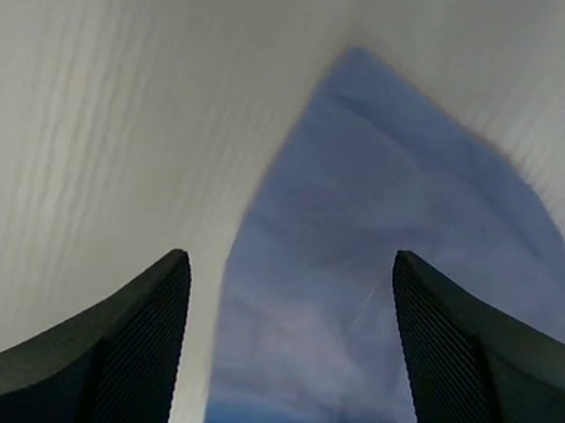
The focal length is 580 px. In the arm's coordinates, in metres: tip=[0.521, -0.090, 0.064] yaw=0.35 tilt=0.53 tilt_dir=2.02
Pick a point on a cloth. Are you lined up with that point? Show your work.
Cloth: pixel (375, 176)
Spot straight below the gripper: (296, 215)
Error right in the picture ≈ 0.024 m
Error up in the picture ≈ 0.014 m
Picture right, in the arm's axes = (cos(yaw), sin(yaw)) = (cos(0.35), sin(0.35)) = (0.939, 0.343)
Picture up, in the arm's axes = (-sin(yaw), cos(yaw)) = (-0.343, 0.939)
Move = error right * picture right + error up * picture up = 0.024 * (0.939, 0.343) + 0.014 * (-0.343, 0.939) = (0.018, 0.021) m
New position = tip + move = (0.521, -0.090) + (0.018, 0.021) = (0.539, -0.069) m
Length of the move = sqrt(0.018^2 + 0.021^2) = 0.028 m
Lined up (within 0.02 m)? 0.028 >= 0.02, so no
